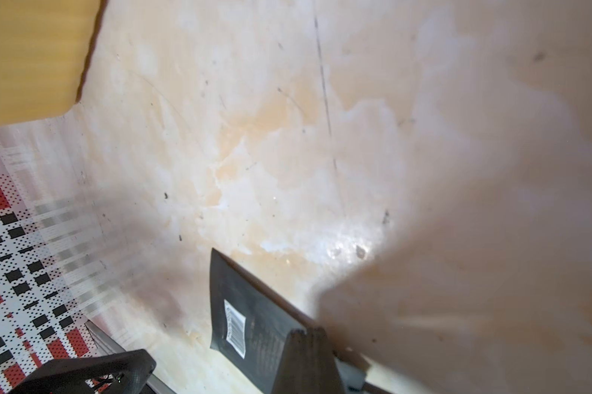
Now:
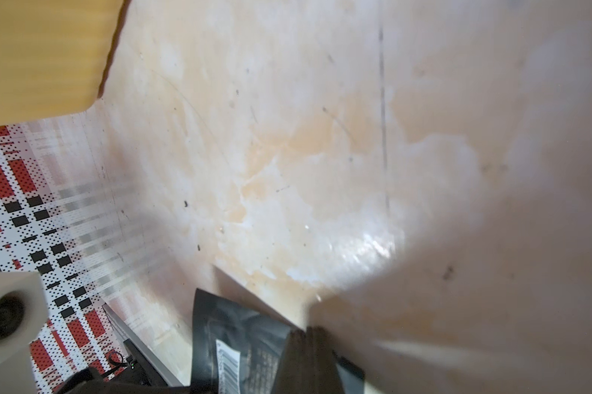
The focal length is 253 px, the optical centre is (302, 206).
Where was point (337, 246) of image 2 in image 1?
[299, 212]
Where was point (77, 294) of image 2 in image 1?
[57, 313]
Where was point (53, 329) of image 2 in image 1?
[32, 351]
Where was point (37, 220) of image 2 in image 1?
[11, 238]
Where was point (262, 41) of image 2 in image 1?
[224, 35]
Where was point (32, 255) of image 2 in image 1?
[7, 275]
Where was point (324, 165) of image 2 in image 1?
[283, 139]
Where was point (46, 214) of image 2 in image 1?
[22, 231]
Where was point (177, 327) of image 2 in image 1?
[163, 327]
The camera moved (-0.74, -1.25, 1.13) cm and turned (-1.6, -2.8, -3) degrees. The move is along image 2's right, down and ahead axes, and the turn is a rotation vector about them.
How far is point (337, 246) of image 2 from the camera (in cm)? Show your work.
In image 1: (299, 212)
Lens distortion: small
Corrected for the turn = (299, 212) rotated by (1.6, 2.8, 3) degrees = (311, 205)
Disparity in y = 205 − 246 = -41 px
Pixels from centre = 205 − 206 = -1 px
Depth = (focal length × move down − pixels from centre × move ahead) ÷ disparity = (253 × (-1.25) − (-1) × 1.13) ÷ (-41) = (-316.25 − (-1.13)) ÷ (-41) = -315.12 ÷ (-41) = 7.7 cm
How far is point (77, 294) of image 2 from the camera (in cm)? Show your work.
In image 1: (57, 313)
Lens distortion: small, but non-square pixels can throw off triangulation
Depth by eye ≈ 62.5 cm
